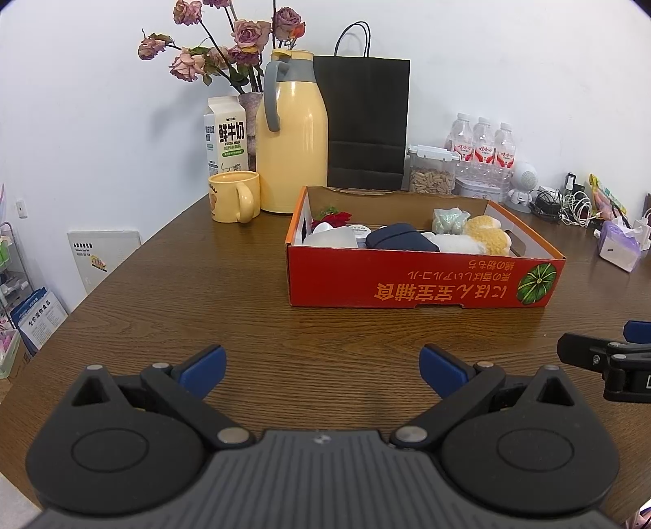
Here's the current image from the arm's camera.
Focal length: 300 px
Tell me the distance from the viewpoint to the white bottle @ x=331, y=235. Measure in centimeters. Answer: 34.7 centimeters
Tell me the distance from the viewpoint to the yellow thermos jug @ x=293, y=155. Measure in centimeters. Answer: 51.4 centimeters
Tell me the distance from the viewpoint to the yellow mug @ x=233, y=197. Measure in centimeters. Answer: 49.9 centimeters
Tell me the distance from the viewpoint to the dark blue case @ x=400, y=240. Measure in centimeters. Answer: 35.7 centimeters
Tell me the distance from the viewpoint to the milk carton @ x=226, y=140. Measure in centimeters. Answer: 57.6 centimeters
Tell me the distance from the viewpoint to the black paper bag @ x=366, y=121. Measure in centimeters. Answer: 60.3 centimeters
